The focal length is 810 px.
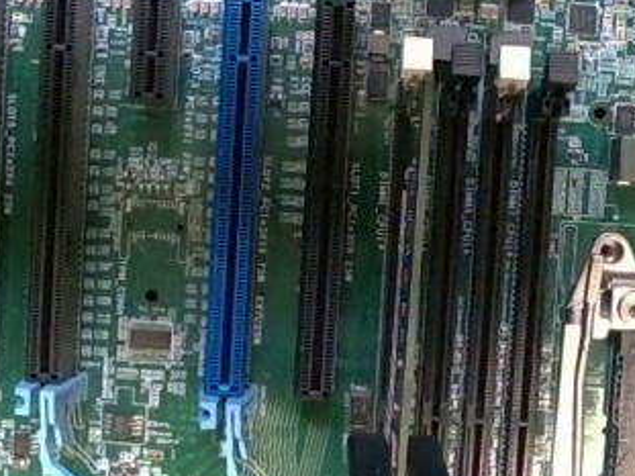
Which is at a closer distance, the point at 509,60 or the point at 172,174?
the point at 509,60

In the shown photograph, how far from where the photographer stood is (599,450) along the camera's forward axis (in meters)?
0.189

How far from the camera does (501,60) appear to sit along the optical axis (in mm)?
170

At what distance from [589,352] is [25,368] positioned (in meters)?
0.130

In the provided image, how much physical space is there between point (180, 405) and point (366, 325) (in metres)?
0.048

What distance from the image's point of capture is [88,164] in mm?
190

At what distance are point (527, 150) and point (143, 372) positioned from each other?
4.09 inches

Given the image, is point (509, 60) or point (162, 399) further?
point (162, 399)

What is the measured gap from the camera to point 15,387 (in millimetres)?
192

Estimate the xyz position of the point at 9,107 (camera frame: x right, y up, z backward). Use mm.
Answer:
(-72, 31, -189)

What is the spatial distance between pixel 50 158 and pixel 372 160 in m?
0.073

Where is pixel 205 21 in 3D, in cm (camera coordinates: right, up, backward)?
(-2.6, 5.1, -18.8)

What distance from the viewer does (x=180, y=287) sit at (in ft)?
0.626

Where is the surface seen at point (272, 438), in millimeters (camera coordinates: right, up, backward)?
(-11, -48, -192)

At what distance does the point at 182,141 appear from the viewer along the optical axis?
189 millimetres

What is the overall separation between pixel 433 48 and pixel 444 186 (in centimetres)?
3.2

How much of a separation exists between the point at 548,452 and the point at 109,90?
0.134 metres

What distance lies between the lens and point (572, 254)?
0.188m

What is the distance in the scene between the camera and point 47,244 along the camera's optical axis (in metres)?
0.183

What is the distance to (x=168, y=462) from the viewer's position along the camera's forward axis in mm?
193
